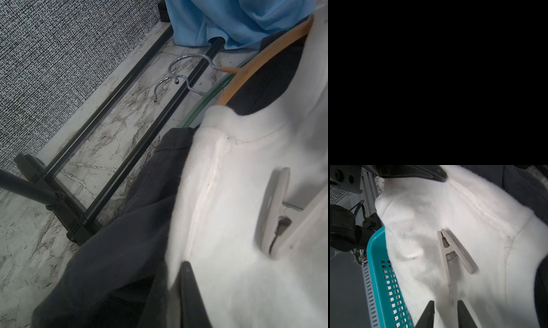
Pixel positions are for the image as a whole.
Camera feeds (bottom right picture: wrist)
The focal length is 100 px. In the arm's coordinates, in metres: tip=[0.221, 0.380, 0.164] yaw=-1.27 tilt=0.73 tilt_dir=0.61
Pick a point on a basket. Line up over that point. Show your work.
Basket: at (375, 257)
Where the gripper would land: (449, 304)
Gap right in the picture ≈ -0.162 m
Gap up in the picture ≈ 0.061 m
Picture right, in the arm's axes = (cos(yaw), sin(yaw)) = (cos(-1.27), sin(-1.27)) = (0.296, -0.955)
Picture up, in the arm's axes = (-sin(yaw), cos(yaw)) = (0.955, 0.296)
Move = gap right * picture right + gap up * picture up = -0.162 * (0.296, -0.955) + 0.061 * (0.955, 0.296) = (0.010, 0.173) m
Goal = tip + move = (0.221, 0.380) + (0.010, 0.173) = (0.231, 0.553) m
Distance to move = sqrt(0.010^2 + 0.173^2) = 0.173 m
Lined up before the move (within 0.02 m)? 0.173 >= 0.02, so no
